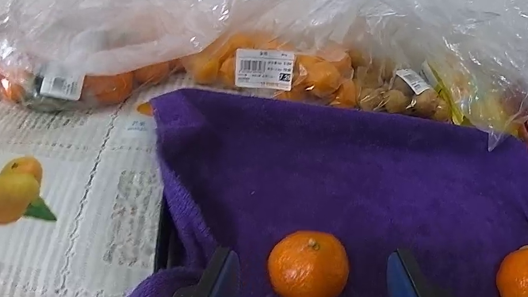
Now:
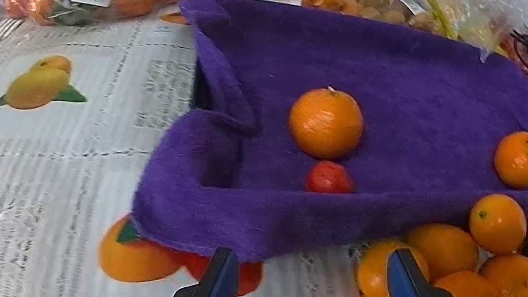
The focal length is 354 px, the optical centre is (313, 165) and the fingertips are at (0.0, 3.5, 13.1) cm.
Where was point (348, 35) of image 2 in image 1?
[340, 133]
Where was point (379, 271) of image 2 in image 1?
out of view
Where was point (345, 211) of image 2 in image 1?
out of view
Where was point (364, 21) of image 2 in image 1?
[359, 113]
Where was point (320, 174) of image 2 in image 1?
out of view
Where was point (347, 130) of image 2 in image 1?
[330, 279]
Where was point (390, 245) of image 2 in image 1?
out of view
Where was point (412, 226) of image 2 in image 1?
out of view
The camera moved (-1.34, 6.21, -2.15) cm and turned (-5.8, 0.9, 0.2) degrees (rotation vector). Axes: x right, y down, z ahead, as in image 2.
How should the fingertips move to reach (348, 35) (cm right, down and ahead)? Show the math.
In image 1: (340, 133)
Lens distortion: too large to triangulate
Depth by eye: about 30.9 cm
Right of the camera: about 3.2 cm
Down from the camera: about -11.9 cm
From the fingertips = (right, down, depth) - fingertips = (3.2, -11.9, 30.9) - (0.0, 3.5, 13.1) = (3.2, -15.4, 17.8) cm
Between the fingers? no
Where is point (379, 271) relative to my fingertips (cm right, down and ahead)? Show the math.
In image 1: out of view, so can't triangulate
Depth by eye: about 15.4 cm
Right of the camera: about 3.0 cm
Down from the camera: about 4.8 cm
From the fingertips = (right, down, depth) - fingertips = (3.0, 4.8, 15.4) - (0.0, 3.5, 13.1) = (3.0, 1.3, 2.3) cm
Between the fingers? no
